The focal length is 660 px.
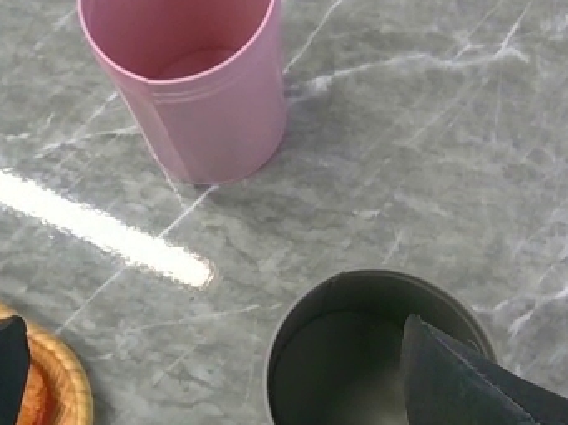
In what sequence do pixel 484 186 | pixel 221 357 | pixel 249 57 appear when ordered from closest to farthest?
pixel 249 57 → pixel 221 357 → pixel 484 186

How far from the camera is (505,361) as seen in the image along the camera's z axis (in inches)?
17.01

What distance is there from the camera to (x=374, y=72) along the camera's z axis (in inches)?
19.34

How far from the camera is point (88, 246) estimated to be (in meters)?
0.458

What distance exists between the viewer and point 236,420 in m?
0.424

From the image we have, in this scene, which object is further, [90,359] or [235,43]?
[235,43]

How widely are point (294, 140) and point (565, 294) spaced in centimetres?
21.1

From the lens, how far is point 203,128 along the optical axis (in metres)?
0.375

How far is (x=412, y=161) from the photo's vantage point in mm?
471

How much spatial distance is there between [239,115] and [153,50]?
10.9 centimetres

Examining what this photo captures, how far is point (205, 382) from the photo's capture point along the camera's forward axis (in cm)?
43.1

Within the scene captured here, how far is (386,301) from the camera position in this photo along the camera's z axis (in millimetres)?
370

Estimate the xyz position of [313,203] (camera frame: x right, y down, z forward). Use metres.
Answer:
(0.020, -0.006, 0.464)

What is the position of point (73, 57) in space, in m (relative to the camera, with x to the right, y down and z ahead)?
(-0.162, -0.120, 0.500)

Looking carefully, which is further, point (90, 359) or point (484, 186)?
point (484, 186)

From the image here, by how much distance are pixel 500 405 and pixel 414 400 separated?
45 millimetres

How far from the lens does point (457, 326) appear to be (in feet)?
1.014

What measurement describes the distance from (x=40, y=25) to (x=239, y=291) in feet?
0.869

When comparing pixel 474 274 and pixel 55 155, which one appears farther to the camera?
pixel 55 155

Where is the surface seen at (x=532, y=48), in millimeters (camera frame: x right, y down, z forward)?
(179, -118, 494)

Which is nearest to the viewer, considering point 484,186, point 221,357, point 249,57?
point 249,57

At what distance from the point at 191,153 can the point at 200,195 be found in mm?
60

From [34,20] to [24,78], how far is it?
0.165 ft
